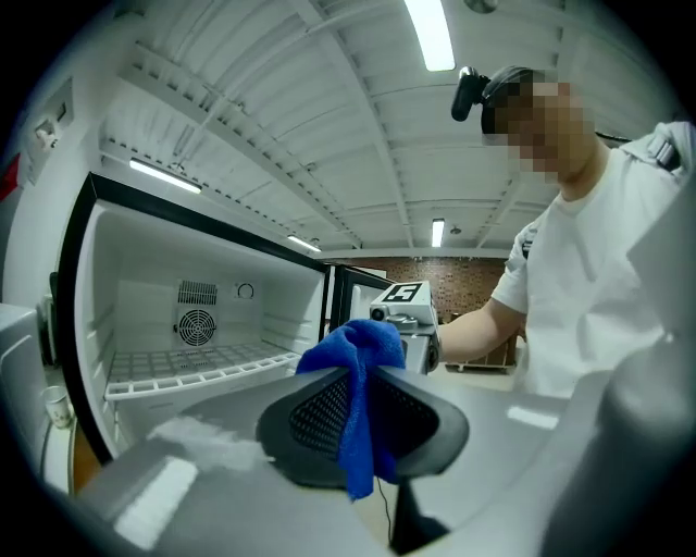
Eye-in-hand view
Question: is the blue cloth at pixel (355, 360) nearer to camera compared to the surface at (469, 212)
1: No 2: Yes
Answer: 2: Yes

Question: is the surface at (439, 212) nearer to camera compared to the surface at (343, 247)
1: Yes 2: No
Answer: 1: Yes

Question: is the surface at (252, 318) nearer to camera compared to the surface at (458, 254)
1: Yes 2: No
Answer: 1: Yes

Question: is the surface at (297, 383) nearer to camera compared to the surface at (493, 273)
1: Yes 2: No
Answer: 1: Yes

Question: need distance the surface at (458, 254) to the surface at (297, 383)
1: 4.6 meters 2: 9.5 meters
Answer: 1: 4.6 meters

